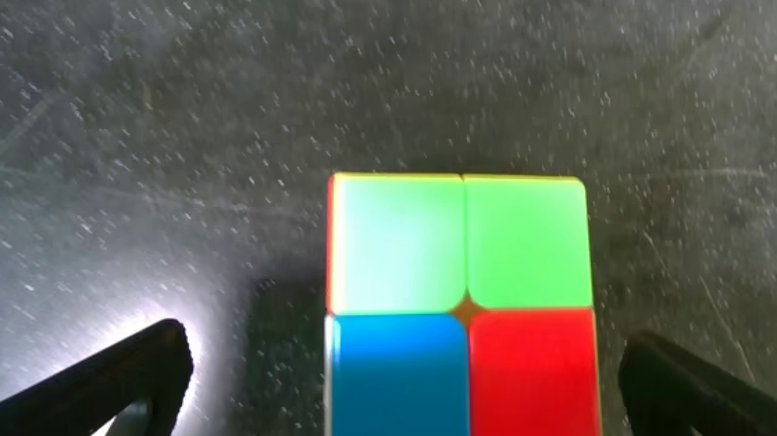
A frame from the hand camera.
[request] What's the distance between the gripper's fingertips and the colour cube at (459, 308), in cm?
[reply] 2.2 centimetres.
